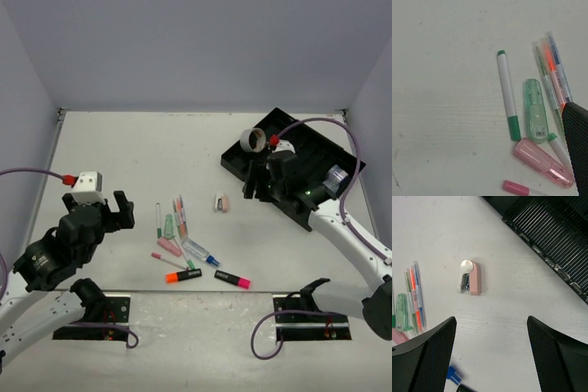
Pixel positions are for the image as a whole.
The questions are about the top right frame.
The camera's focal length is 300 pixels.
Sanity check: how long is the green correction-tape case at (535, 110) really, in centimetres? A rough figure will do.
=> 9
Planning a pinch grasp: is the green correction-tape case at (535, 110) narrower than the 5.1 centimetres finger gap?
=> Yes
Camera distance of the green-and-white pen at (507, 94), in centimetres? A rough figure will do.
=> 39
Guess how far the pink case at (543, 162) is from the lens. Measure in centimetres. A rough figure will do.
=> 37
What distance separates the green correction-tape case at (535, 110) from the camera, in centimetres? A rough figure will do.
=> 39
